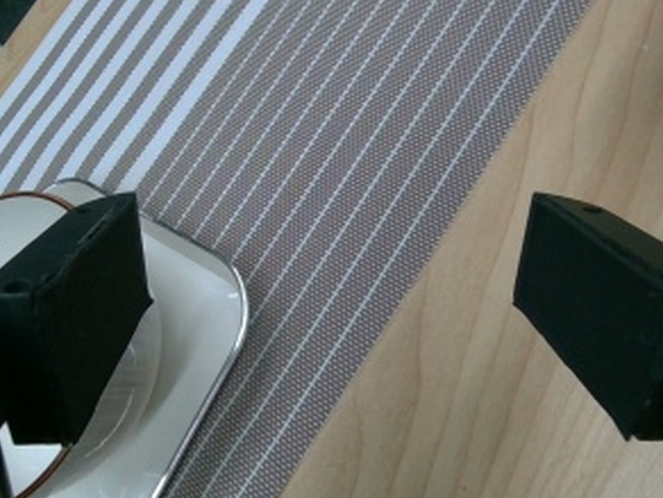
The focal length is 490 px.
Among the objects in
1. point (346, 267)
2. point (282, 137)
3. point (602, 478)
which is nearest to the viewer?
point (602, 478)

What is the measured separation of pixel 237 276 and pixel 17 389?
14.0 centimetres

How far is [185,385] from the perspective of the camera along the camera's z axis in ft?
0.686

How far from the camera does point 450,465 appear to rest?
0.180m

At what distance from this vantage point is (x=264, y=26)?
26.8 centimetres

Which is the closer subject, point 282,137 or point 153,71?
point 282,137

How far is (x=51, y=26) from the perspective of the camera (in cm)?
32.6

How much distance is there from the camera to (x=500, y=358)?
0.610ft

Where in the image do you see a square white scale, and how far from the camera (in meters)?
(196, 342), 0.214 meters

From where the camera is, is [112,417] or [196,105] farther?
[196,105]

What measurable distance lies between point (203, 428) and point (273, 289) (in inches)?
2.59

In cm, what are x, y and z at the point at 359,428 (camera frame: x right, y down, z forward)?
(1.1, 6.9, 19.2)

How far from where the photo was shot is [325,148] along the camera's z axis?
0.762 ft

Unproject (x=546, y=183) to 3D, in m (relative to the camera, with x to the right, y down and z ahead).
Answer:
(0.085, -0.026, 0.201)

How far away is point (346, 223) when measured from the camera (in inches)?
8.57

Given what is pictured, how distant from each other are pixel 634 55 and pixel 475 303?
0.123 m

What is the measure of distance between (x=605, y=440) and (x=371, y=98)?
166mm

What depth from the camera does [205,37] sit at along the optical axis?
0.913 ft
